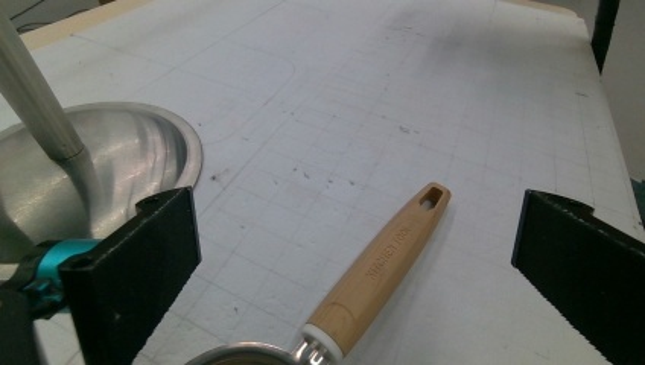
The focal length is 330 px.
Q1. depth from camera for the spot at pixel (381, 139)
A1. 25.2 centimetres.

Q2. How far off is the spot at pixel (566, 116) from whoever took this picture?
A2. 29.3 centimetres.

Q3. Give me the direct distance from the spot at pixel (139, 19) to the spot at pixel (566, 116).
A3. 44.5 centimetres.

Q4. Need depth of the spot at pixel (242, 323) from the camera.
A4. 15.3 centimetres.

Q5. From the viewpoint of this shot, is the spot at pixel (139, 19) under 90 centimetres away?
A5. Yes.

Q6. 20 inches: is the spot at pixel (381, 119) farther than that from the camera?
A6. No.

